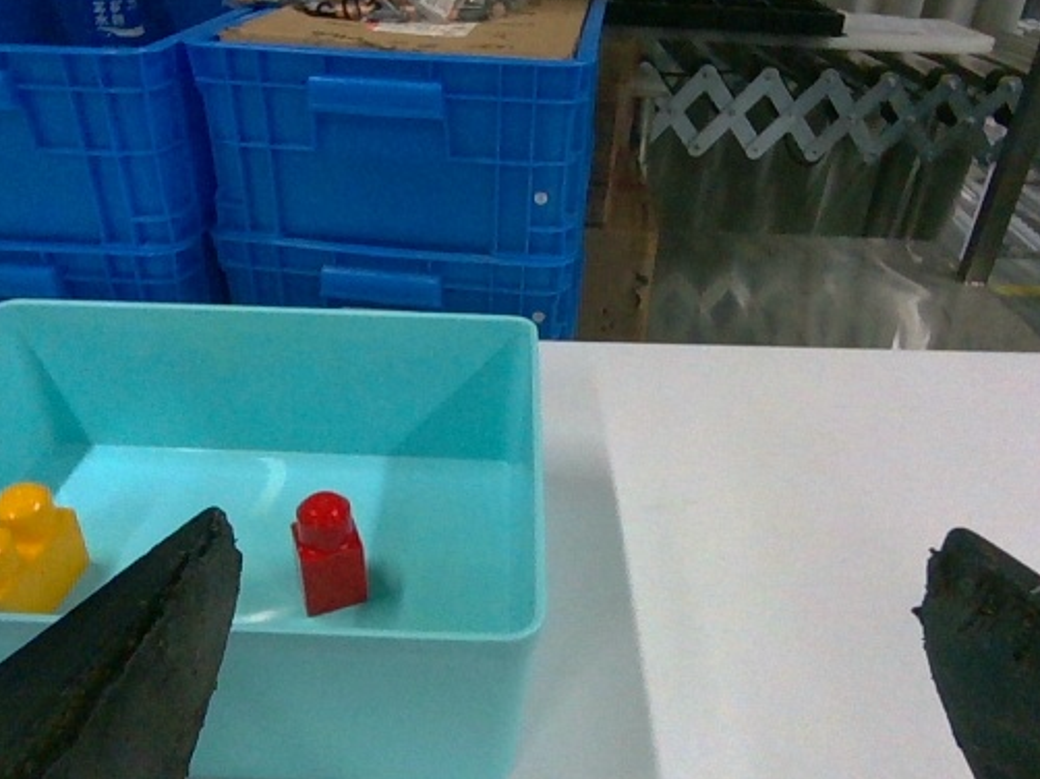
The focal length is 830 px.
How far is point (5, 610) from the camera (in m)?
0.363
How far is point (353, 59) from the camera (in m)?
0.620
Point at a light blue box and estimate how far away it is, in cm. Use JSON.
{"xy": [158, 413], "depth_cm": 50.9}
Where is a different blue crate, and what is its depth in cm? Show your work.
Pixel: (380, 148)
Endpoints: (214, 151), (590, 126)
Span in the image = sqrt((590 - 214)**2 + (151 - 126)**2) = 377 px
Actual span ~ 30.5 cm
Depth = focal length * actual span / span in the image = 830 * 30.5 / 377 = 67.1 cm
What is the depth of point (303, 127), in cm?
65.3
